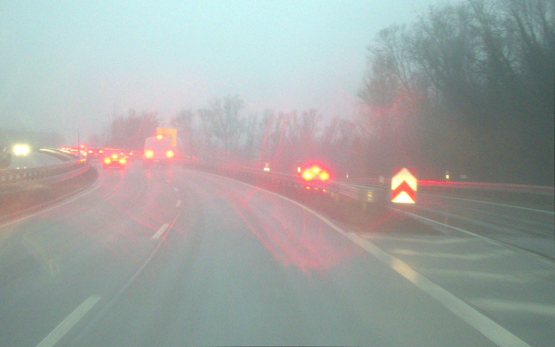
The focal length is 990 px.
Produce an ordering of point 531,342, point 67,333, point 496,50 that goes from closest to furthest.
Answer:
point 531,342
point 67,333
point 496,50

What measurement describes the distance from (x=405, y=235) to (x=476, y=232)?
58.4 inches

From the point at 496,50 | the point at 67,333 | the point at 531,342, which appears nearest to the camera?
the point at 531,342

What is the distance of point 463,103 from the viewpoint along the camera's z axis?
68.6 ft

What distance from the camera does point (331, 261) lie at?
69.4 ft

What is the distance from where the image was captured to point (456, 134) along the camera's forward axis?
20925mm

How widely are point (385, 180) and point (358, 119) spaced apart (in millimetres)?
1423

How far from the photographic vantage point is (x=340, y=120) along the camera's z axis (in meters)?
21.2

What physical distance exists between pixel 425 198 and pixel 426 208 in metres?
0.22

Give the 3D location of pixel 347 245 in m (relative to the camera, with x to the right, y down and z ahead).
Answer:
(1.52, 1.60, 21.07)

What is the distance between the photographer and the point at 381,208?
21137 millimetres

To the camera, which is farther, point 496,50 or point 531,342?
point 496,50

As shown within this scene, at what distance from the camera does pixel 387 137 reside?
833 inches

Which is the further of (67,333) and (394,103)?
(394,103)

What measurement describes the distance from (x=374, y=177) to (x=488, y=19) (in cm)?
406

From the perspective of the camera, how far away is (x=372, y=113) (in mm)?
21152

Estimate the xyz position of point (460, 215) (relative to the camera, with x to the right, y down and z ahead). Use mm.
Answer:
(3899, 956, 20912)

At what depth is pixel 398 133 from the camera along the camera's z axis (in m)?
21.1

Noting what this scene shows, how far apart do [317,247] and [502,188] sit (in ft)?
13.4

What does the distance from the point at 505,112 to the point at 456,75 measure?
128 cm

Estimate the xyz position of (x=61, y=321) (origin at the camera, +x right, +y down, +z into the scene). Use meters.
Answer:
(-2.00, 1.41, 9.25)

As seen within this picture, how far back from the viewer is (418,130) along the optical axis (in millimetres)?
21085

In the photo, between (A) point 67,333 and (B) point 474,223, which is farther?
(B) point 474,223
